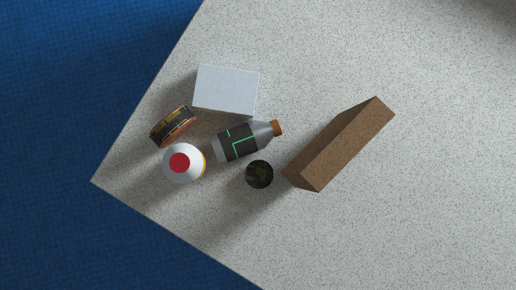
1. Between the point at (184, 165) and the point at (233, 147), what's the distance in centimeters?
17.1 cm
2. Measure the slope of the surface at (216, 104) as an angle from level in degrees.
0°
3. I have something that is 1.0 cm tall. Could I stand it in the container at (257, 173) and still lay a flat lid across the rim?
Yes
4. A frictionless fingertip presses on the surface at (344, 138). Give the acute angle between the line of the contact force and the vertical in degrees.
0°
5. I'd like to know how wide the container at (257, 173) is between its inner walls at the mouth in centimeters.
5.0 cm
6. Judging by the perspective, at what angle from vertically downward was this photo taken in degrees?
4°
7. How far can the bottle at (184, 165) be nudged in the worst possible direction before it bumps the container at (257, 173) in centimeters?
7.1 cm
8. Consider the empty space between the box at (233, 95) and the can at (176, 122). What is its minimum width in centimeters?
0.5 cm
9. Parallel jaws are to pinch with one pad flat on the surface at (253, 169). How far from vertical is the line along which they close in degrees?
0°
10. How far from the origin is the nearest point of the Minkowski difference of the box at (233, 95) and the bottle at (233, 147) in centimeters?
0.5 cm
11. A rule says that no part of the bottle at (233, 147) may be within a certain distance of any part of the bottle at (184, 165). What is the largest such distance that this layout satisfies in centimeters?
2.1 cm
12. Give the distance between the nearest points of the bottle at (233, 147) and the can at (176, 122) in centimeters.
3.7 cm
